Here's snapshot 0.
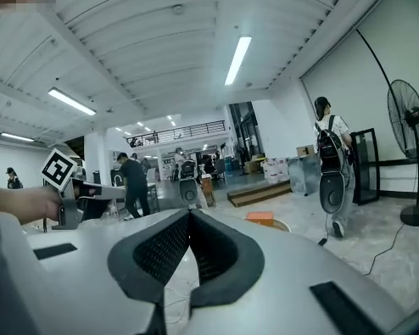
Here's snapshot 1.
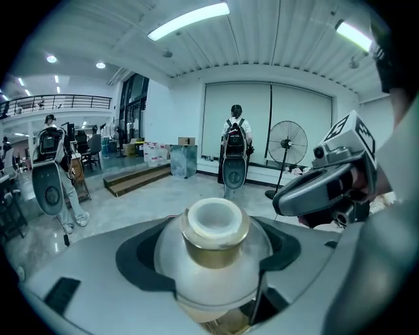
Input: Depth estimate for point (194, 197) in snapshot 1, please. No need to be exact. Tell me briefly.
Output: About 1.6 meters from the camera.
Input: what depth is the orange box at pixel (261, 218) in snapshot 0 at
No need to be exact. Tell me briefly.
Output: The camera is 1.2 meters from the orange box at pixel (261, 218) in snapshot 0.
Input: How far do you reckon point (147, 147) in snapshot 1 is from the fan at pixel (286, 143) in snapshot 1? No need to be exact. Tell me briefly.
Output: It's about 3.2 meters.
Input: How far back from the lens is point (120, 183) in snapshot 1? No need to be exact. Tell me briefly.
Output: I'd say 1.5 meters.
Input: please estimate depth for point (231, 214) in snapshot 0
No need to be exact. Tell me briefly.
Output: Somewhere near 2.6 meters.
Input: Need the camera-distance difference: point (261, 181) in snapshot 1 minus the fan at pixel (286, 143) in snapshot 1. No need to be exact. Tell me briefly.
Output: 0.8 meters, approximately.
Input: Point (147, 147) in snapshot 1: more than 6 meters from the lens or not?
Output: No
